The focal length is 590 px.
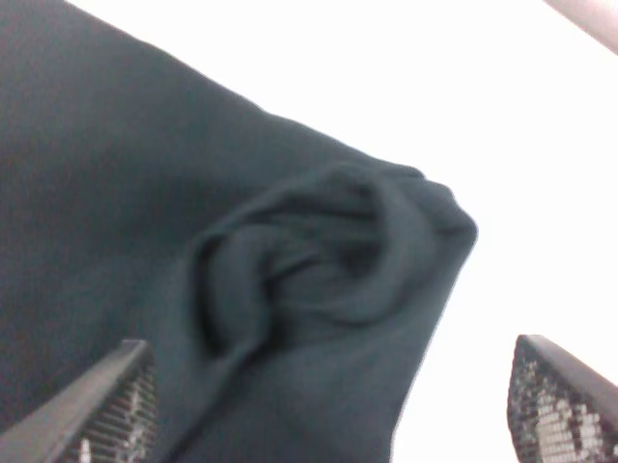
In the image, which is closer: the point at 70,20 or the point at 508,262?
the point at 70,20

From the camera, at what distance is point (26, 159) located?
0.256 m

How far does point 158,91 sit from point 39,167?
0.063 meters

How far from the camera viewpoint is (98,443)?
98 mm

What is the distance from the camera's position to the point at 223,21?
28.4cm

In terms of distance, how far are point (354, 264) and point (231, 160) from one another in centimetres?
8.3

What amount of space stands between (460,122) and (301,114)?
0.098 m

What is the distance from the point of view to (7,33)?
25.1cm

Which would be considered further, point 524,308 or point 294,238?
point 524,308

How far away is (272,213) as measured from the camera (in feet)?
0.967

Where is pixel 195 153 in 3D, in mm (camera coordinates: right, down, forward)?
(-55, -38, 282)

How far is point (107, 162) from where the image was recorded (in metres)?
0.266

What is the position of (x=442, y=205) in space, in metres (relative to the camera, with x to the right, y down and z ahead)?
(0.073, -0.015, 0.327)

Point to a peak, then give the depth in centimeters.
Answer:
[328, 251], 30.6 centimeters

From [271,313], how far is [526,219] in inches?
6.91

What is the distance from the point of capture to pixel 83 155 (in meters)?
0.262

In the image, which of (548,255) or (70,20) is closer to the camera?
(70,20)

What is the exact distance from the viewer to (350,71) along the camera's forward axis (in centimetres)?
31.2
